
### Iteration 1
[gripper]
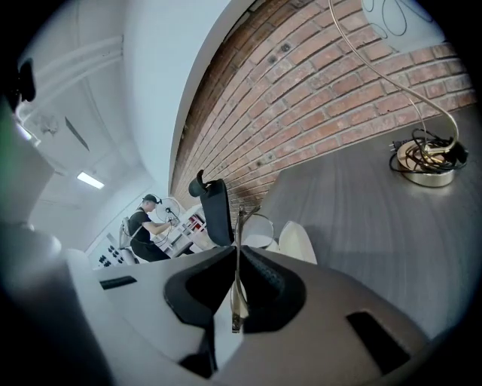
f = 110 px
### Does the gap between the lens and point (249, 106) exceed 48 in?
No


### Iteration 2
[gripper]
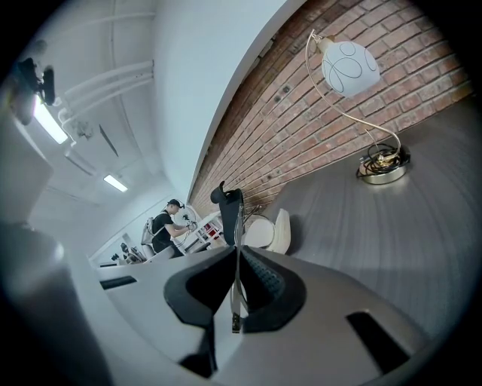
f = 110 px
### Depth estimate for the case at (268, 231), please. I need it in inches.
~13.5 in

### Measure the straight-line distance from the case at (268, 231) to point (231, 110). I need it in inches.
~33.1 in

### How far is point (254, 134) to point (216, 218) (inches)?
~54.3 in

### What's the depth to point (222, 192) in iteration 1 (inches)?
~29.4 in

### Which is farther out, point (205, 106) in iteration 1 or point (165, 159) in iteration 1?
Point (165, 159) in iteration 1

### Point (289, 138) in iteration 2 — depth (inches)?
~23.5 in

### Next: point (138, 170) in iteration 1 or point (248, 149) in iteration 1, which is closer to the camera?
Point (248, 149) in iteration 1

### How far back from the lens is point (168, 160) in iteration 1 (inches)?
~49.9 in

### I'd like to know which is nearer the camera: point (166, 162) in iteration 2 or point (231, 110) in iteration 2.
Point (231, 110) in iteration 2

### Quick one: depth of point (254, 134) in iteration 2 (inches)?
~29.2 in

